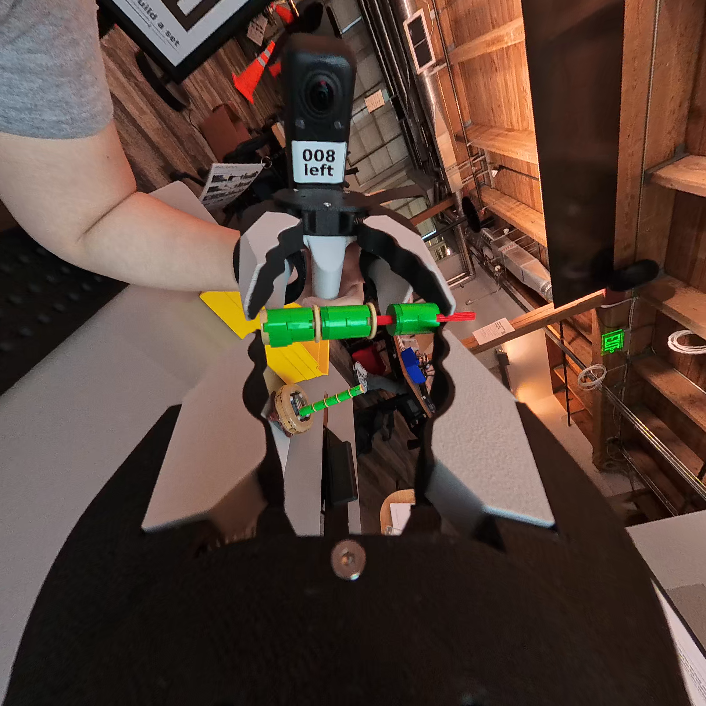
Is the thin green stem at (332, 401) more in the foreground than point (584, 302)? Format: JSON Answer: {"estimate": true}
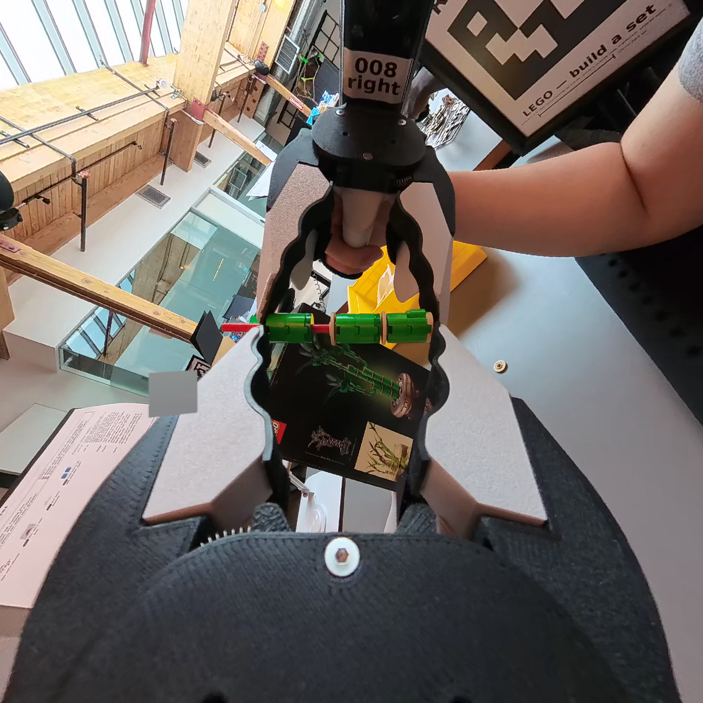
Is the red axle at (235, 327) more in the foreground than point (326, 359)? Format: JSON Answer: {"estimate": true}
